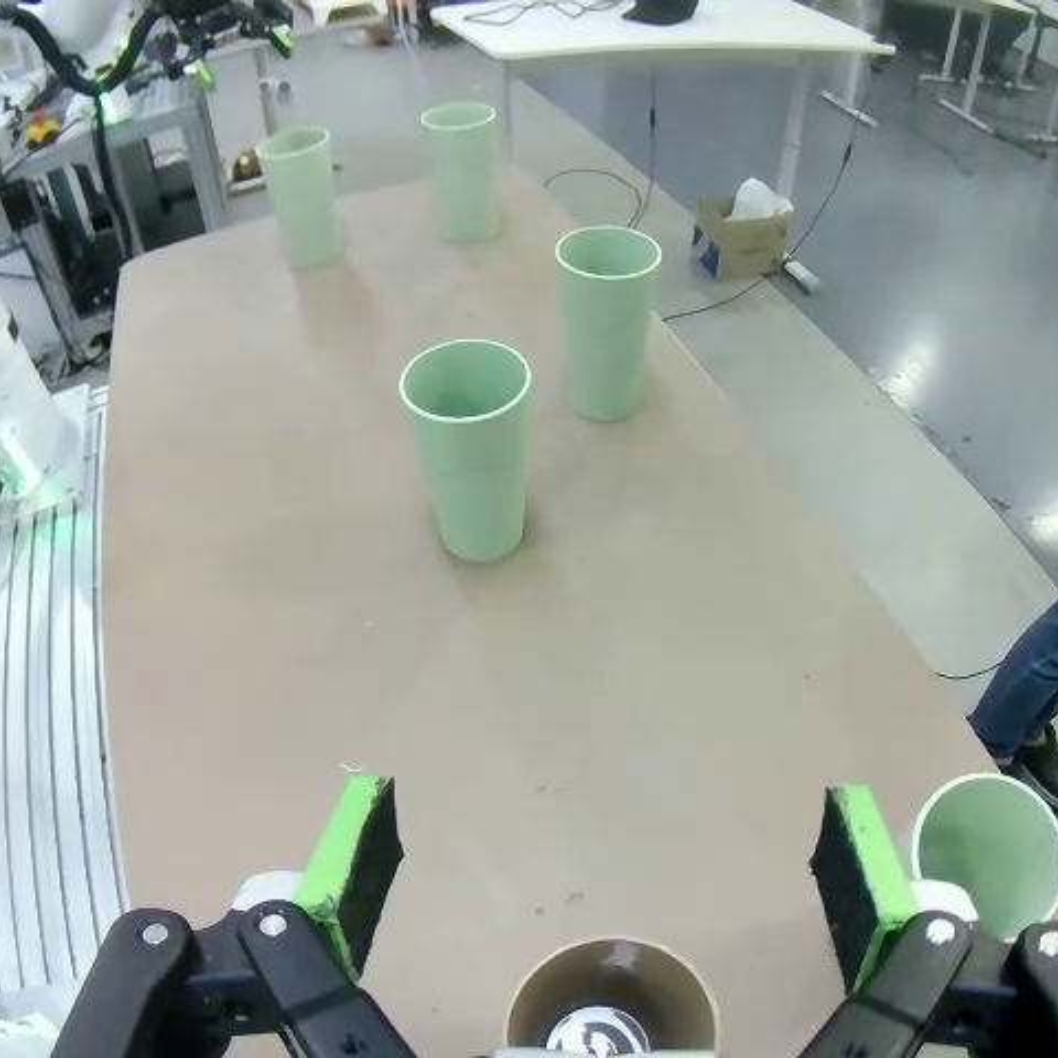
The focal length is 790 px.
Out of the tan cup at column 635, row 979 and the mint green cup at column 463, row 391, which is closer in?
I'd say the tan cup.
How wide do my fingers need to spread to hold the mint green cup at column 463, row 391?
Just about 7.2 cm.
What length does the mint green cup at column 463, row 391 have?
I'd guess 16.8 cm.
